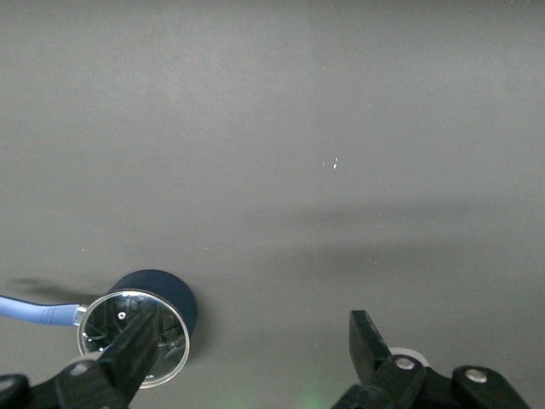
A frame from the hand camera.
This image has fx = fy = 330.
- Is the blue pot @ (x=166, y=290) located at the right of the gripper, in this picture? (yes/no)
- no
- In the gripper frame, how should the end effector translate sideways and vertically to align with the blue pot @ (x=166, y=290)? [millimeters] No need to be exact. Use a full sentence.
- The in-plane displacement from the gripper axis to the blue pot @ (x=166, y=290) amounts to 166 millimeters to the left and 104 millimeters down.
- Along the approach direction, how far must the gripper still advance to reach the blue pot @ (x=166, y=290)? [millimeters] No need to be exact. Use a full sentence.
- Measured along the approach axis, the fingertips are short of the blue pot @ (x=166, y=290) by 360 millimeters.
